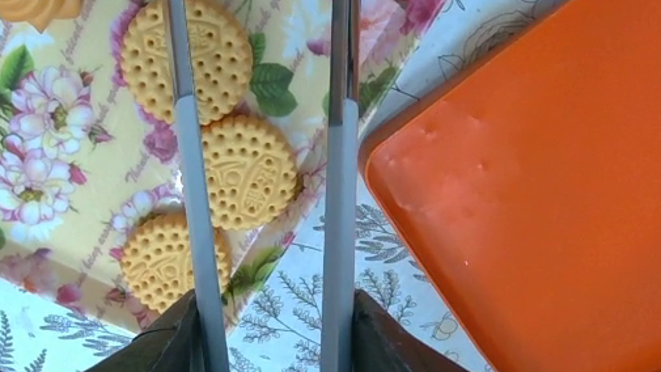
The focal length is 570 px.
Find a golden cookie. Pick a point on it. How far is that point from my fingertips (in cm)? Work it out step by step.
Where the fingertips would meet: at (278, 300), depth ≈ 14.9 cm
Golden cookie: at (246, 151), depth ≈ 22.7 cm
Ahead = object depth − fingertip depth = 22.7 − 14.9 = 7.8 cm
Right of the fingertips ≈ -1.3 cm
Down from the fingertips ≈ -5.0 cm
Total distance = √(ahead² + right² + down²) = √(7.8² + (-1.3)² + (-5.0)²) = 9.4 cm
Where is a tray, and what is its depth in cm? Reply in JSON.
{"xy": [613, 227], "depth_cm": 26.1}
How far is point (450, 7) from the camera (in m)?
0.219
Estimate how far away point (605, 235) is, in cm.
26.3
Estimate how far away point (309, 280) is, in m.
0.270
